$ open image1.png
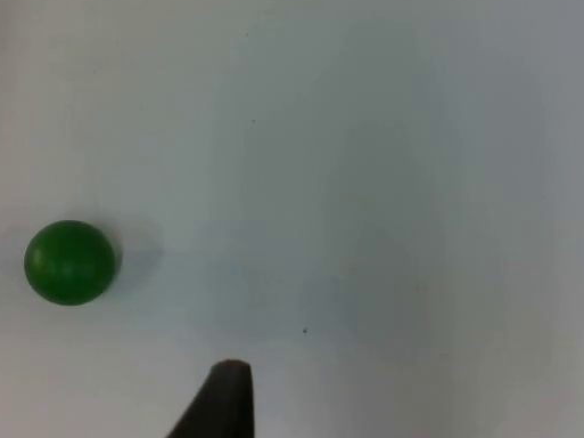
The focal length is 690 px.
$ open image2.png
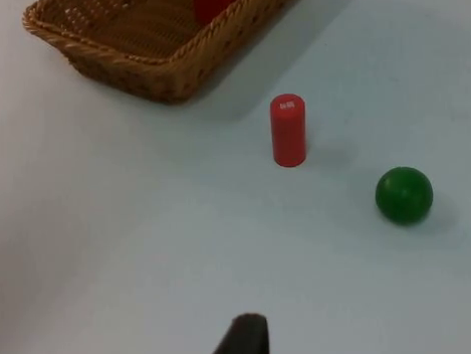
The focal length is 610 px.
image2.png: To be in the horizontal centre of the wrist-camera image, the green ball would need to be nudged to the left.
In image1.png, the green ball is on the left.
